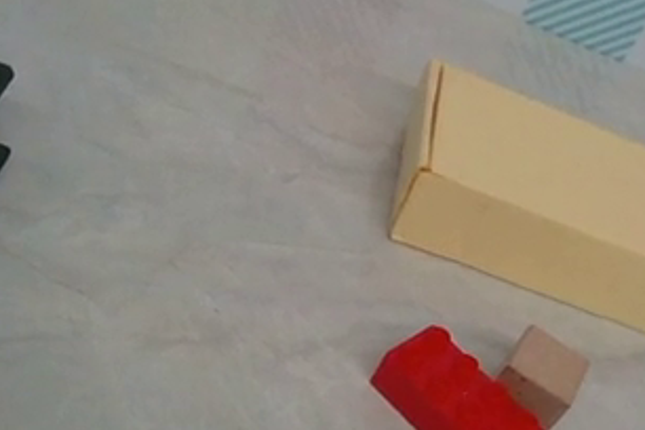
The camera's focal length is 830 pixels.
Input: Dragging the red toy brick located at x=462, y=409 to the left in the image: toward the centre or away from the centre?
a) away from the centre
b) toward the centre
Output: b
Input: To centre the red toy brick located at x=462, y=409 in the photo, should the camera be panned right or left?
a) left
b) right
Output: b
